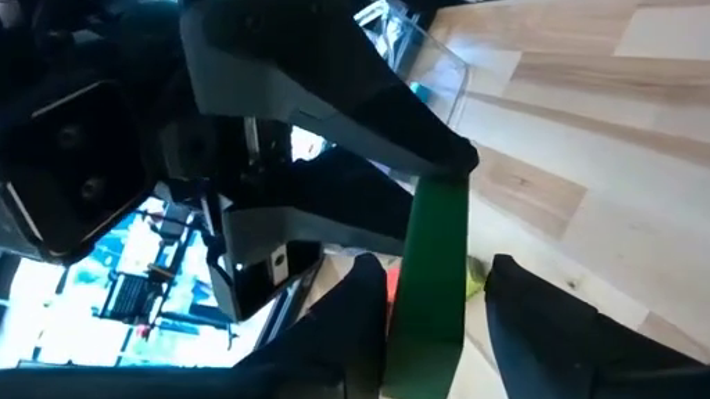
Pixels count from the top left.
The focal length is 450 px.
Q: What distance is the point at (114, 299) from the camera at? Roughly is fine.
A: 385 centimeters
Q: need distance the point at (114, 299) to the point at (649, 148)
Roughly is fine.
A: 429 centimeters
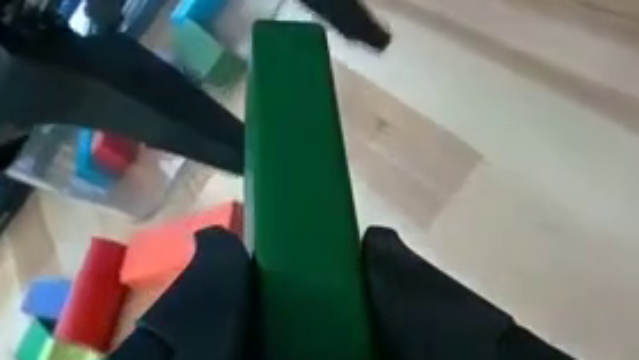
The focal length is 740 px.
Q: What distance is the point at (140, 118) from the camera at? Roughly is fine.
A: 18 centimeters
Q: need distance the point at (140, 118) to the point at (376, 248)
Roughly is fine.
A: 10 centimeters
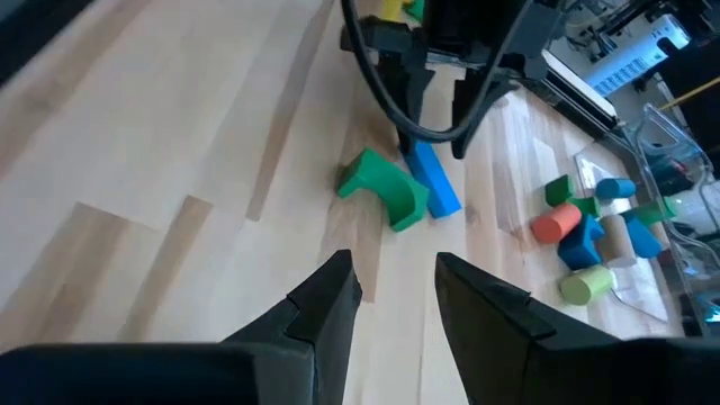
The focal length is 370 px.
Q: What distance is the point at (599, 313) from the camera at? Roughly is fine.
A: 39 centimeters
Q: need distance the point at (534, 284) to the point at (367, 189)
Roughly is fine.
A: 20 centimeters
